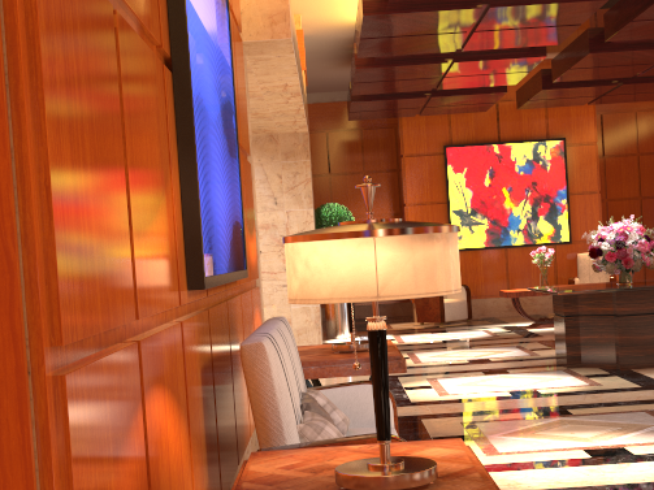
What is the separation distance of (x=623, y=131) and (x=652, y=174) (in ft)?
3.11

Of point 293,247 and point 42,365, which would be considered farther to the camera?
point 293,247

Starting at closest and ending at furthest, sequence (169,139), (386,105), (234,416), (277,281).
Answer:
(169,139), (234,416), (277,281), (386,105)

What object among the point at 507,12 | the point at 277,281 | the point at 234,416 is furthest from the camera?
the point at 277,281

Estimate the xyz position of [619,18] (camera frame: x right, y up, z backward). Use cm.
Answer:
(295, 228, -1172)

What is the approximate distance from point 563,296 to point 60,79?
9.05 meters

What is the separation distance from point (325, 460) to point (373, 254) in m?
0.91

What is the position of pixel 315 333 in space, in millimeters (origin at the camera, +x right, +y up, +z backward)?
(-144, -1098, -14246)

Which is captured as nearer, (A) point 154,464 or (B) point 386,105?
(A) point 154,464

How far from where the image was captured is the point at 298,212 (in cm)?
1426

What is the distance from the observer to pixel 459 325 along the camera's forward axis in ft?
57.6

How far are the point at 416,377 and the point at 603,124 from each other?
460 inches

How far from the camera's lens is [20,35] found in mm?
1958

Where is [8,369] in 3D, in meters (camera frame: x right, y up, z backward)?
(-0.53, -0.21, -1.92)

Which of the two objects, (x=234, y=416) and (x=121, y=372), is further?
(x=234, y=416)

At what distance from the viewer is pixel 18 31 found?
196 cm

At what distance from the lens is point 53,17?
6.97 ft

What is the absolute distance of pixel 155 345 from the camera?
9.91 feet

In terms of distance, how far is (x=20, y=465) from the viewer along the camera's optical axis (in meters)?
1.92

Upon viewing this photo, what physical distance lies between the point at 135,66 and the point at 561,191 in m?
16.4

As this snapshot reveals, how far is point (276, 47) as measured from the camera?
331 inches

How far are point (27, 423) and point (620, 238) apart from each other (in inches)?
368

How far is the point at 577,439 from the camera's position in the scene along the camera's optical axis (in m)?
6.90
